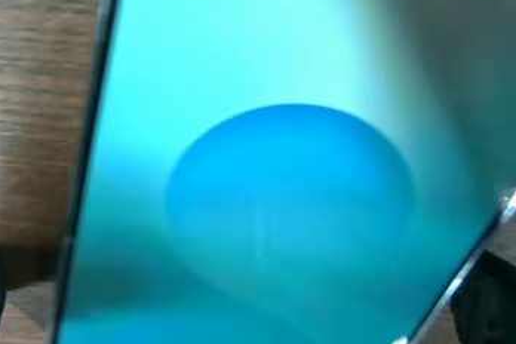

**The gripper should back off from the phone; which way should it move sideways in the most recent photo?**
left

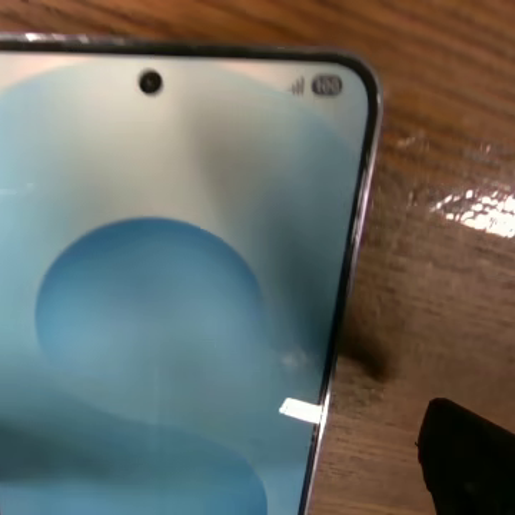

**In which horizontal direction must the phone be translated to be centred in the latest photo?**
right

